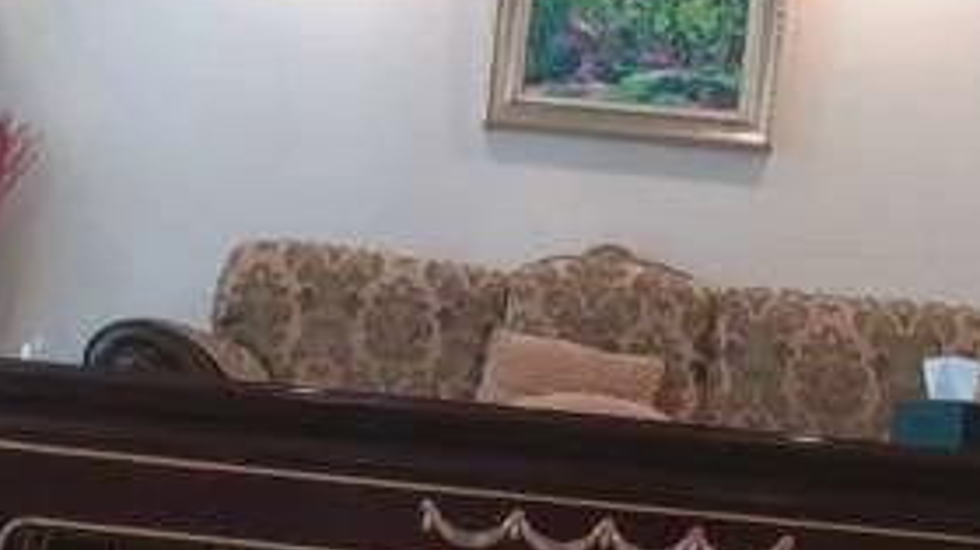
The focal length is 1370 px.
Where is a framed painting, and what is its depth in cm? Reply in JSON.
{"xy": [645, 8], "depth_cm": 380.4}
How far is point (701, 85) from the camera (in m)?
3.798
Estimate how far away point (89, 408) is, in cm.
171.0
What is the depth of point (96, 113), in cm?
389.3
